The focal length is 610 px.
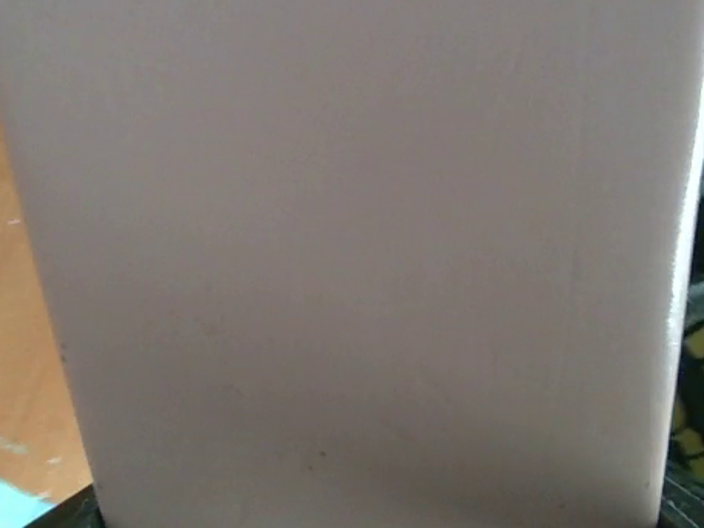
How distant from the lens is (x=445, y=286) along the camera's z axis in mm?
69

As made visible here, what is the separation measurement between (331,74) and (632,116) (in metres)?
0.032

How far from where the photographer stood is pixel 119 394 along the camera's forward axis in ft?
0.244

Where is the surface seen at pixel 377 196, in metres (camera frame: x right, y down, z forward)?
(0.003, -0.007, 0.067)

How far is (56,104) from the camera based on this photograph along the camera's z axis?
6.6 centimetres

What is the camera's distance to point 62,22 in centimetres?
6.3

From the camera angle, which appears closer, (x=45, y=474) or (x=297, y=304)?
(x=297, y=304)

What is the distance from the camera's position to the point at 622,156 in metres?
0.064

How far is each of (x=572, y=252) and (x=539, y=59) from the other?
0.021m

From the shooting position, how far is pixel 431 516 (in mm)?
77

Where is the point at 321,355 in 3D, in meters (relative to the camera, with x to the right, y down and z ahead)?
(-0.004, 0.011, 0.073)

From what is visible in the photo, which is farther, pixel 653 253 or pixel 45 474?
pixel 45 474

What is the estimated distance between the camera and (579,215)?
0.066 meters

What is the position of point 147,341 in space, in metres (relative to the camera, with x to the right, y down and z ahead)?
(-0.024, 0.009, 0.073)

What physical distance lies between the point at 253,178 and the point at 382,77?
0.058 feet

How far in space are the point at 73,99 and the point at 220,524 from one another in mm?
55

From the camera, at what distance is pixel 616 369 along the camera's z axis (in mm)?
70

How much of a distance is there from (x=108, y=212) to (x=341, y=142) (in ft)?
0.090

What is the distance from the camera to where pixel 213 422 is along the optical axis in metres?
0.075

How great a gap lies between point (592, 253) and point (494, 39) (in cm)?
2.5

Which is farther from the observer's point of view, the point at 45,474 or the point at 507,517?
the point at 45,474
